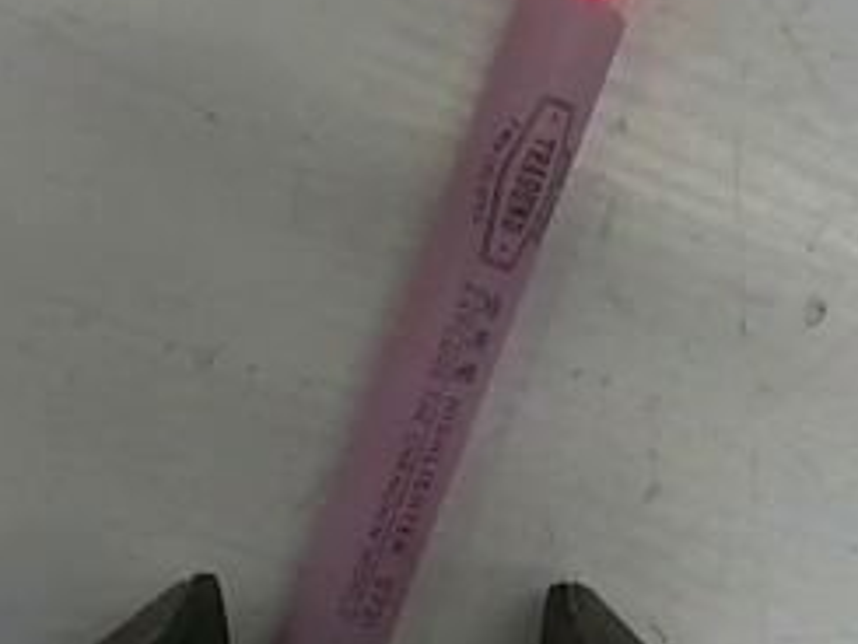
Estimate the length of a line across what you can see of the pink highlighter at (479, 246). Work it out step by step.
Physical size ≈ 1.1 cm
Opposite edges: (430, 228), (535, 268)
Size in the image = sqrt((535 - 430)^2 + (268 - 228)^2) = 112 px
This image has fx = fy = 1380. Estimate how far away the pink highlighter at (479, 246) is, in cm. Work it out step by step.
Depth = focal length * physical size / size in the image = 1380 * 1.1 / 112 = 13.6 cm
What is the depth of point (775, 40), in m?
0.140
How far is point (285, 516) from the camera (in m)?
0.147
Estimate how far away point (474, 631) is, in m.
0.149
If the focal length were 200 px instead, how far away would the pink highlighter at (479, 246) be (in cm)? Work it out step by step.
Depth = focal length * physical size / size in the image = 200 * 1.1 / 112 = 2.0 cm
